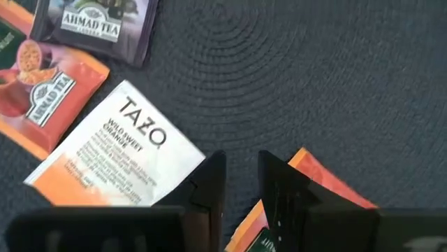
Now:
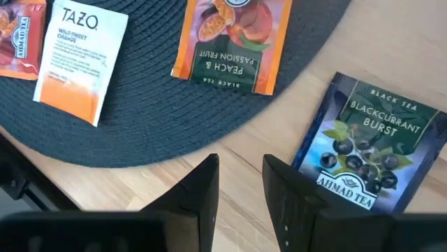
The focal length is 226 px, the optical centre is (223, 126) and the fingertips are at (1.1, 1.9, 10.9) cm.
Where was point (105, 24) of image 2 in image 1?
[173, 150]
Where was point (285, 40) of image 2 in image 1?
out of view
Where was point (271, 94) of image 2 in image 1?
out of view
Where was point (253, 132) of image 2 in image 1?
out of view
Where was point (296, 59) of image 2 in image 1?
out of view
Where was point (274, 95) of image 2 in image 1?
out of view
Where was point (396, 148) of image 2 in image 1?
out of view
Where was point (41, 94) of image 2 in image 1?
[40, 177]
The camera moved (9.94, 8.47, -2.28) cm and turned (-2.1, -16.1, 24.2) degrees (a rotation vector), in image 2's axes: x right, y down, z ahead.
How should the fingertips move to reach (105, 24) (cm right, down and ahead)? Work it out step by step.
In image 1: (173, 150)
Lens distortion: small
Corrected for the turn = (173, 150) rotated by (2.1, 16.1, -24.2) degrees = (248, 146)
Shift in x = 248 − 105 = 143 px
Pixels from centre = 248 − 223 = 25 px
Depth = (focal length × move right − pixels from centre × move ahead) / shift = (226 × 9.94 − 25 × (-2.28)) / 143 = (2246.44 − (-57)) / 143 = 2303.44 / 143 = 16.1 cm
Right of the camera ≈ -8.5 cm
Down from the camera ≈ -7.4 cm
From the fingertips = (right, down, depth) − fingertips = (-8.5, -7.4, 16.1) − (1.1, 1.9, 10.9) = (-9.6, -9.3, 5.2) cm
Between the fingers? no
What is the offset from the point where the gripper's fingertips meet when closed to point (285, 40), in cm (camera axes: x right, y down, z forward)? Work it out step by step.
In image 1: out of view, so can't triangulate
Depth by eye ≈ 13.3 cm
Right of the camera = (x − centre x) × depth / focal length = (285 − 223) × 13.3 / 226 = 3.6 cm
Down from the camera = (y − centre y) × depth / focal length = (40 − 126) × 13.3 / 226 = -5.1 cm
From the fingertips = (right, down, depth) − fingertips = (3.6, -5.1, 13.3) − (1.1, 1.9, 10.9) = (2.5, -7.0, 2.4) cm
Between the fingers? no
